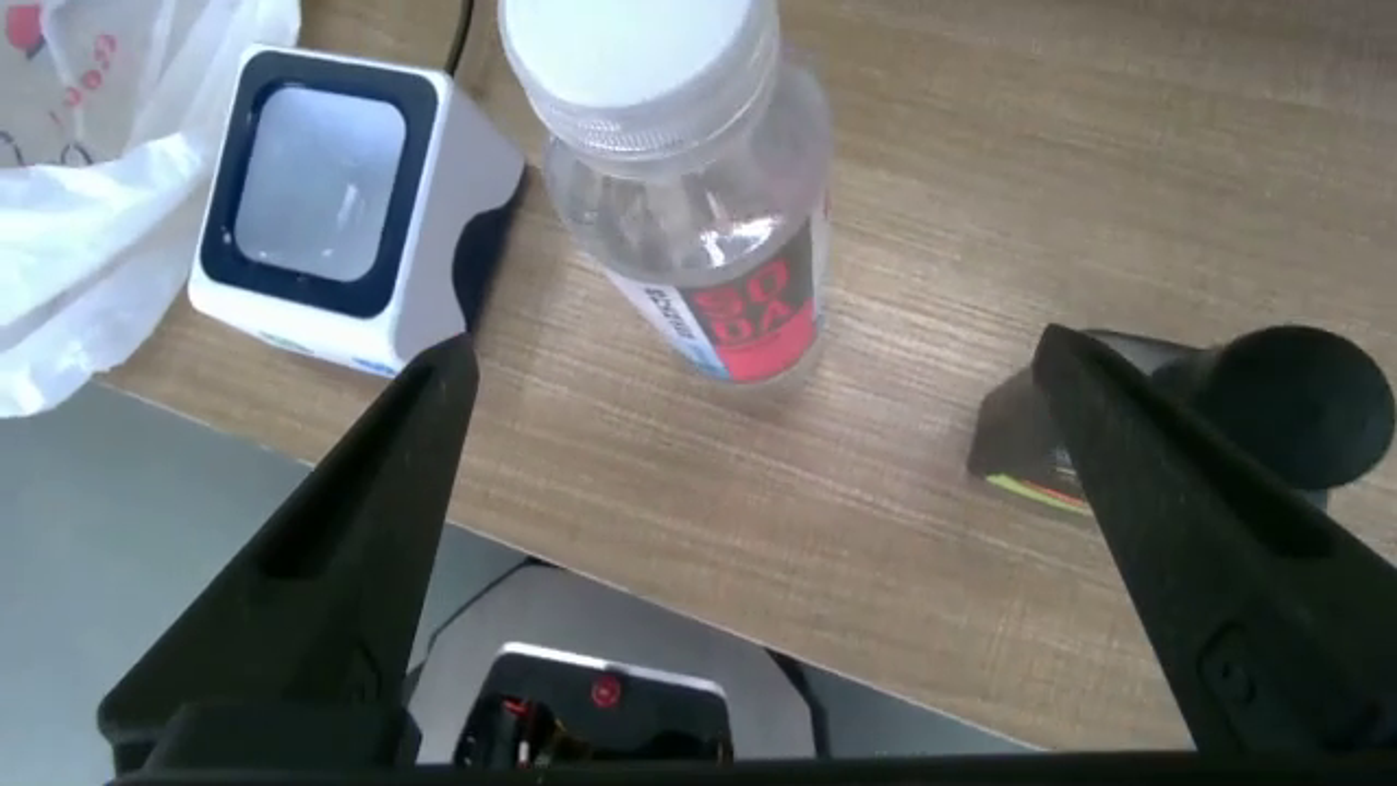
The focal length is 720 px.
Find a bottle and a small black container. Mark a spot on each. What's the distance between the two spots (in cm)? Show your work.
Bottle: pixel (677, 197), depth ≈ 11.4 cm
Small black container: pixel (1020, 435), depth ≈ 20.7 cm
Gap in the image plane ≈ 10.7 cm
Depth gap = 20.7 - 11.4 = 9.3 cm
Total distance = sqrt(gap in the image plane^2 + depth gap^2) = sqrt(10.7^2 + 9.3^2) = 14.2 cm
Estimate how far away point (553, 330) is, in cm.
30.3
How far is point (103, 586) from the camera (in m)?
1.138
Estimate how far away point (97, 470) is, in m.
1.177
